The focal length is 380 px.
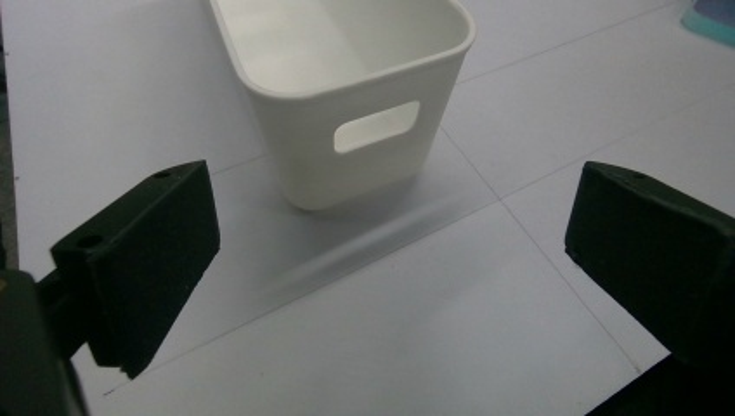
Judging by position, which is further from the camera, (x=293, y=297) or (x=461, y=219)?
(x=461, y=219)

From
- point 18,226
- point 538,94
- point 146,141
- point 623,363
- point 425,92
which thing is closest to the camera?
point 425,92

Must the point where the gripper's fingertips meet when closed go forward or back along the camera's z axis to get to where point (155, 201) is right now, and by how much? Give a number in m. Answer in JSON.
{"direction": "back", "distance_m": 0.038}

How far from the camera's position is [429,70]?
0.146 m

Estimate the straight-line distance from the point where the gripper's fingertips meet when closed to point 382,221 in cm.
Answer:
10.7

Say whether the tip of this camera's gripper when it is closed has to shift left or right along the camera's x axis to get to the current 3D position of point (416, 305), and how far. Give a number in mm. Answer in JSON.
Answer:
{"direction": "right", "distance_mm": 20}

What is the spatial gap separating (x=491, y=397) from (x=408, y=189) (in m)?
0.116

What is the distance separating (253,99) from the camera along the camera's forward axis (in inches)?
5.35

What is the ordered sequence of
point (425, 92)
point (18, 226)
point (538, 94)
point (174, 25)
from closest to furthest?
point (425, 92) → point (18, 226) → point (538, 94) → point (174, 25)

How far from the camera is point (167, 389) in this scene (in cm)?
16.6

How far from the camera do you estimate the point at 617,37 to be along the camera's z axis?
0.304 m

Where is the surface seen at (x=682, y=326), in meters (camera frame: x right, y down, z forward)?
(0.057, 0.021, 0.067)

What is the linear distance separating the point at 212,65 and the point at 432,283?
0.723 ft

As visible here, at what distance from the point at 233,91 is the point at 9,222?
0.149 metres

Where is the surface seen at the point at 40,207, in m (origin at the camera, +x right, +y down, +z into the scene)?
(-0.183, -0.001, 0.209)

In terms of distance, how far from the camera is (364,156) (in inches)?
7.13

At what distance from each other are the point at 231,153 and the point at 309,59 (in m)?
0.096

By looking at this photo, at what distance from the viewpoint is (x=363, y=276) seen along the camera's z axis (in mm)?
197

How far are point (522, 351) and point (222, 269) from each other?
0.510 ft

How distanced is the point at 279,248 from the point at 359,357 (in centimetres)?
7.0

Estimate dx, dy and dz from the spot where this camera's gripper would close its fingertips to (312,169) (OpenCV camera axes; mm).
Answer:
(-30, -13, 64)

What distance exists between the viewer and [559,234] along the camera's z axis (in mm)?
213

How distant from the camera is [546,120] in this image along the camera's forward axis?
25.6 centimetres

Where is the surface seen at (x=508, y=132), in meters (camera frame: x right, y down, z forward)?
(0.094, -0.050, 0.250)

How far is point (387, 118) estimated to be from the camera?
25.0 centimetres

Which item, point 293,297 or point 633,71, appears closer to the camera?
point 293,297

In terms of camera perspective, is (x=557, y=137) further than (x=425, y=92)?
Yes
